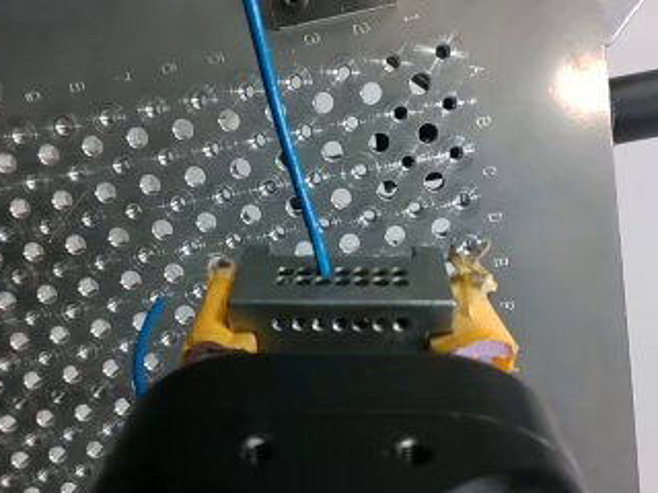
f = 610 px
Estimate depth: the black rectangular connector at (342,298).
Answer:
roughly 11.9 cm
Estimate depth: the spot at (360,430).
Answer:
roughly 7.8 cm
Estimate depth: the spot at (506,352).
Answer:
roughly 11.8 cm
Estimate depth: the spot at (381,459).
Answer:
roughly 7.4 cm
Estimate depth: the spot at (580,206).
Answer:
roughly 25.9 cm
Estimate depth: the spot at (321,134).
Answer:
roughly 26.0 cm
